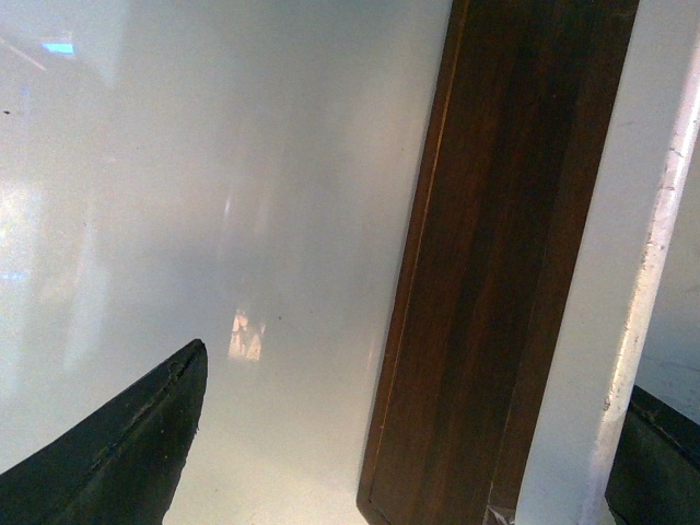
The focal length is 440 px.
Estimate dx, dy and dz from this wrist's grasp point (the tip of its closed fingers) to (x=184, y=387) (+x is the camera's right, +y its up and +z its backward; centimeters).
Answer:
(-4.2, -0.2, 1.2)

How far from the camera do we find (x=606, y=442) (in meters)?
0.078

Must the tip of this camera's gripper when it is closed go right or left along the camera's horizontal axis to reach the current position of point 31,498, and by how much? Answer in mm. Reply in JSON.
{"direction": "left", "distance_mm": 51}

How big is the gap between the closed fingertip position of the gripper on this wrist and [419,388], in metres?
0.163

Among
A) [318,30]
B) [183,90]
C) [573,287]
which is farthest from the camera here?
[318,30]

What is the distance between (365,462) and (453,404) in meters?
0.092

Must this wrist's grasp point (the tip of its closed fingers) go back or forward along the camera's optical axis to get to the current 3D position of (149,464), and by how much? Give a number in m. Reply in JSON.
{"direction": "back", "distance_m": 0.022}

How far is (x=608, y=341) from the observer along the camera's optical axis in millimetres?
78

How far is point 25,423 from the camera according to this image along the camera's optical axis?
193 mm

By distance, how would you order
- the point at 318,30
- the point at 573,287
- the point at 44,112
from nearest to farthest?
the point at 573,287, the point at 44,112, the point at 318,30

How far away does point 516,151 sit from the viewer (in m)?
0.215

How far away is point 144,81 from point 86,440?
0.182 meters

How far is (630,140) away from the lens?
0.262ft

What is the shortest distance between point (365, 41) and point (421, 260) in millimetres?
134

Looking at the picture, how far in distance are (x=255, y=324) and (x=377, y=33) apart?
185 millimetres

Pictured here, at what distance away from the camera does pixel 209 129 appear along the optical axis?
0.714 ft

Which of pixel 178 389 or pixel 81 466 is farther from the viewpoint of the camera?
pixel 178 389

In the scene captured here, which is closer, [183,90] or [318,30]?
[183,90]

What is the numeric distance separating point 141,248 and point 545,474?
0.630ft

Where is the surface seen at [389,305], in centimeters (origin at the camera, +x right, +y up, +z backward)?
(2.6, -2.5, -28.3)

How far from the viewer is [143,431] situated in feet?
0.249

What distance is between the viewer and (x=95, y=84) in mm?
192

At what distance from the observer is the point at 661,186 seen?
75 mm

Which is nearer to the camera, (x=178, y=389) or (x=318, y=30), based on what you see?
(x=178, y=389)

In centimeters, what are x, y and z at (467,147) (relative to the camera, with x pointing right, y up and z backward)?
(6.7, 6.9, -24.8)

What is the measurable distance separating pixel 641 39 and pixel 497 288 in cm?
14.3

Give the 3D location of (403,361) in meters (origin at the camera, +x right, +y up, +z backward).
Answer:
(0.033, -0.058, -0.270)
